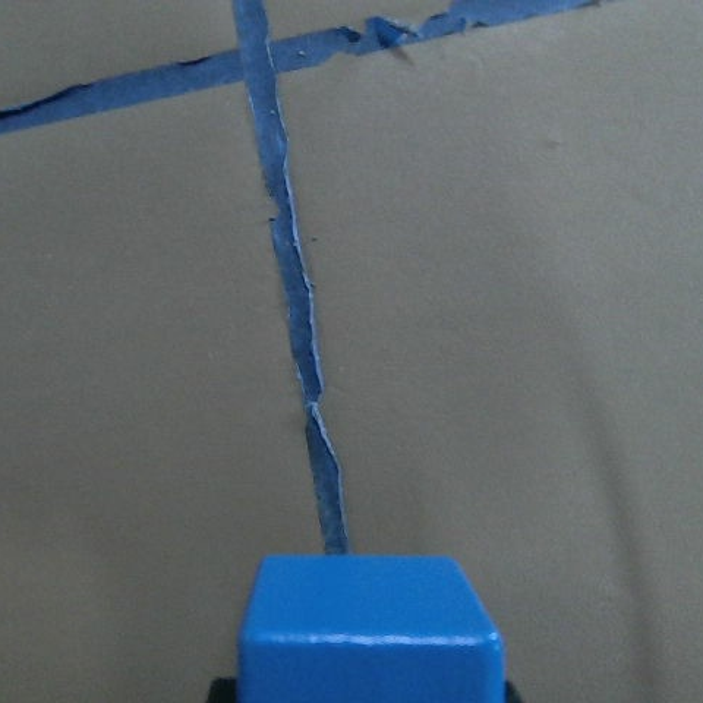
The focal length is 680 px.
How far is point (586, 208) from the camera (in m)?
0.20
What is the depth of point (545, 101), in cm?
19.6
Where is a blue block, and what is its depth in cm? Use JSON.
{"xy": [339, 629], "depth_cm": 11.8}
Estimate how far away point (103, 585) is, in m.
0.21
